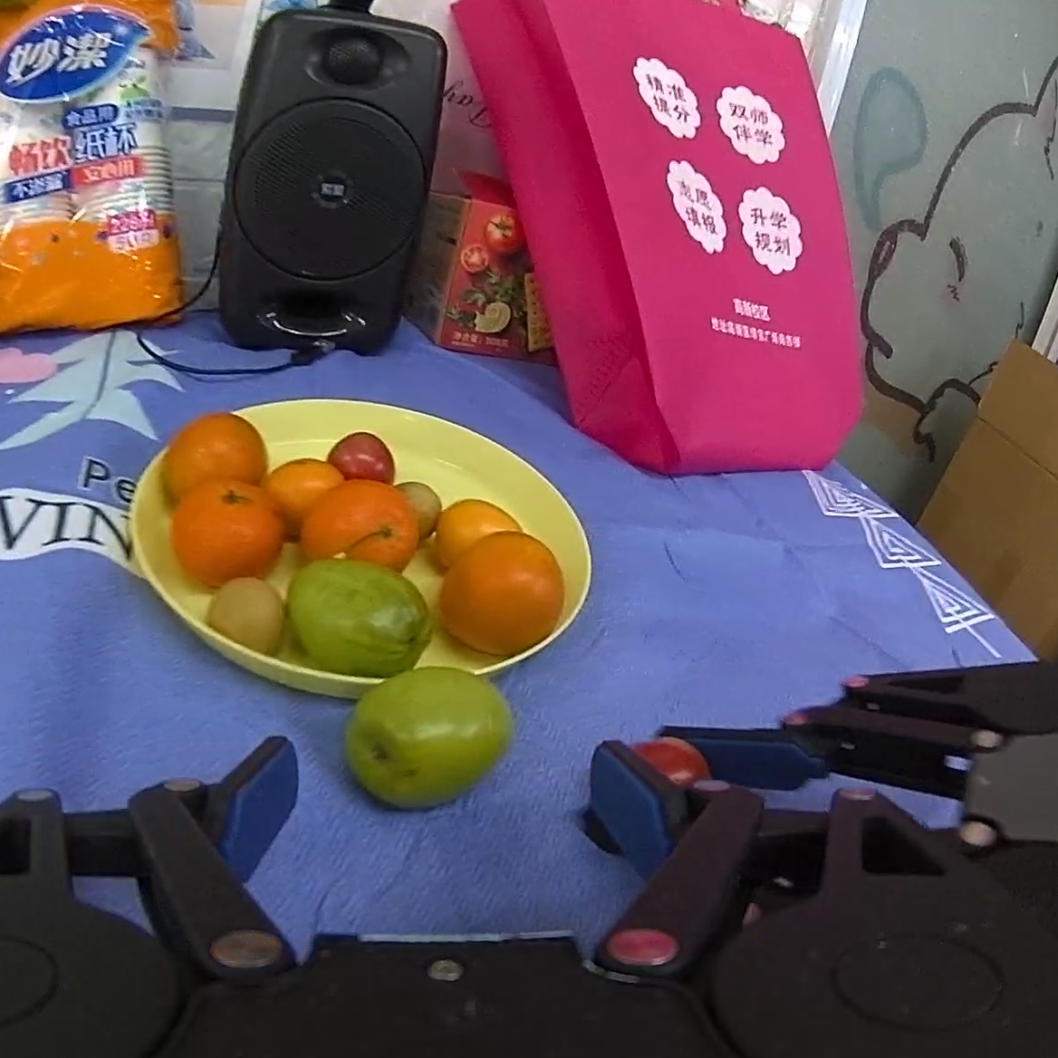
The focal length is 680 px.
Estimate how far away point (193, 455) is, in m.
0.24
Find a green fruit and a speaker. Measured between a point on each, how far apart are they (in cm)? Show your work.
Green fruit: pixel (427, 738), depth ≈ 16.7 cm
Speaker: pixel (331, 181), depth ≈ 34.5 cm
Gap in the image plane ≈ 28.7 cm
Depth gap = 34.5 - 16.7 = 17.8 cm
Total distance = √(gap in the image plane² + depth gap²) = √(28.7² + 17.8²) = 33.8 cm
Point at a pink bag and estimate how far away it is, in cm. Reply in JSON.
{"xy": [679, 243], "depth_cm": 37.1}
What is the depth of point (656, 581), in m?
0.30
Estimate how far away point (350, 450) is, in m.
0.27
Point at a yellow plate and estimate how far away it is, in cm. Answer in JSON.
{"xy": [507, 461], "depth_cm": 31.7}
